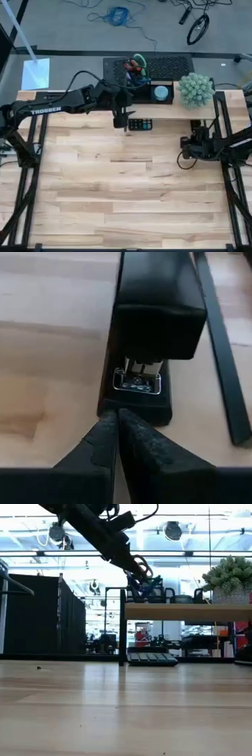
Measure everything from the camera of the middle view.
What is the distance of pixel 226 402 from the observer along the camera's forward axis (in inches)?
5.26

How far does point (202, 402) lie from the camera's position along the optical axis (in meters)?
0.13

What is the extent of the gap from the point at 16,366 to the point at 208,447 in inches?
4.52

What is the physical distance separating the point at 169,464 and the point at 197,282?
73 millimetres

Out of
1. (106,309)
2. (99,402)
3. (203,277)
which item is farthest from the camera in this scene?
(203,277)

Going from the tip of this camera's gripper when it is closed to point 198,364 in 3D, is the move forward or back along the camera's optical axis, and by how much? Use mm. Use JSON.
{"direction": "forward", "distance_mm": 39}

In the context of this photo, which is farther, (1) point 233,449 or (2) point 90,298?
(2) point 90,298

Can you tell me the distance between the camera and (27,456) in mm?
101

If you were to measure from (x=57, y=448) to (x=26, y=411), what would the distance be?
1.06 inches

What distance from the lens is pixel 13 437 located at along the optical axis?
10.5cm

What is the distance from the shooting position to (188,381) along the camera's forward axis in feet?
0.46

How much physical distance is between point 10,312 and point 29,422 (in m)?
0.09

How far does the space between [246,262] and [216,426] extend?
182 millimetres

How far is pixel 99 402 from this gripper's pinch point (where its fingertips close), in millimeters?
12

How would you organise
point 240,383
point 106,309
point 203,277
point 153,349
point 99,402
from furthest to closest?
point 203,277, point 106,309, point 240,383, point 99,402, point 153,349

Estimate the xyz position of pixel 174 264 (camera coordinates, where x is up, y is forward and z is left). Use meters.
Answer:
(0.049, 0.102, -0.021)

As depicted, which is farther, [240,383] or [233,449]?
[240,383]

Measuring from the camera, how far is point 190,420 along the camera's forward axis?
4.91 inches

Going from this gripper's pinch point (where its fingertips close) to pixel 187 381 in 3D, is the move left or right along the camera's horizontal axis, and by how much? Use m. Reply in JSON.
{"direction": "right", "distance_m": 0.041}

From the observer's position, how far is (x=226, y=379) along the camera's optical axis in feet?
0.47

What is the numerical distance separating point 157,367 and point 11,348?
9.2 centimetres

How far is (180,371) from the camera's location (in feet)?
0.47

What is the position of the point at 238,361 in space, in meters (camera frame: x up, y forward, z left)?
(0.010, 0.154, -0.070)

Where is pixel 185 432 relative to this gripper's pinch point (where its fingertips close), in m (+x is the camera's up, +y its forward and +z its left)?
(-0.009, 0.011, -0.035)

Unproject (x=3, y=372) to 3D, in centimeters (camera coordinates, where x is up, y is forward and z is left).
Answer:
(0.3, 12.5, 7.3)

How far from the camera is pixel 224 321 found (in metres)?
0.18
